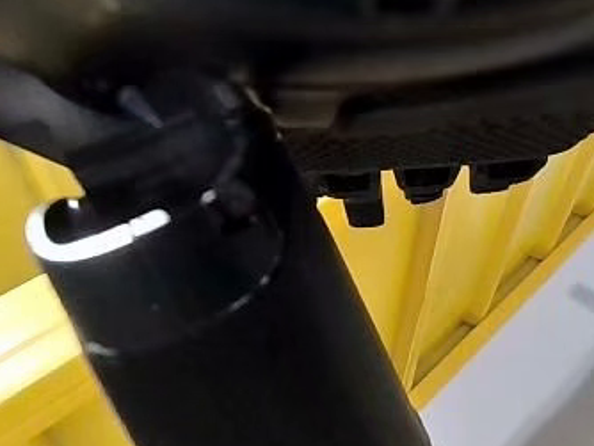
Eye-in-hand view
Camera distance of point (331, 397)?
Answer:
2.2 inches, roughly.
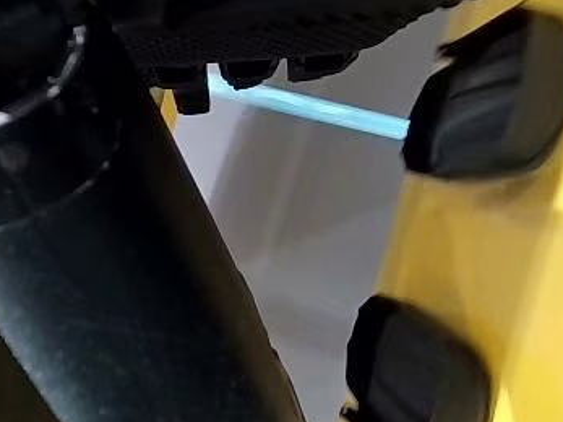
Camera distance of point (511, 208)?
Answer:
17.7 inches, roughly.
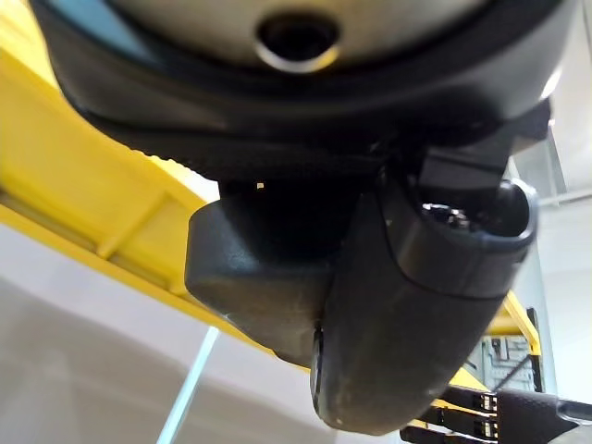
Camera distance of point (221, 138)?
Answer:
2.4 inches, roughly.
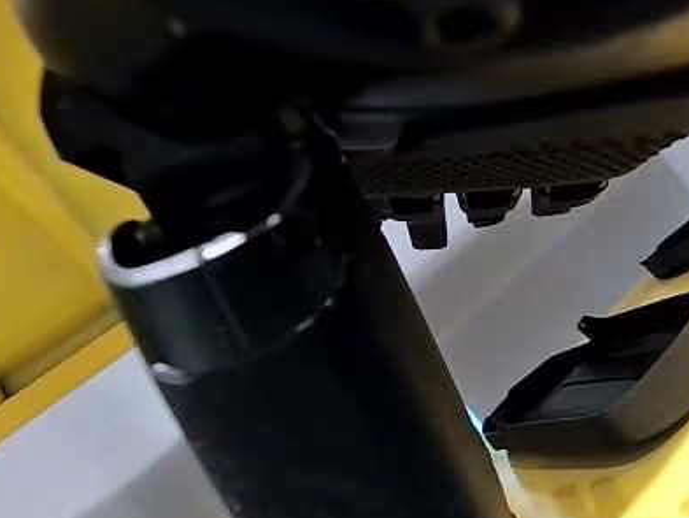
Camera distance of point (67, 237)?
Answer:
14.8 inches, roughly.
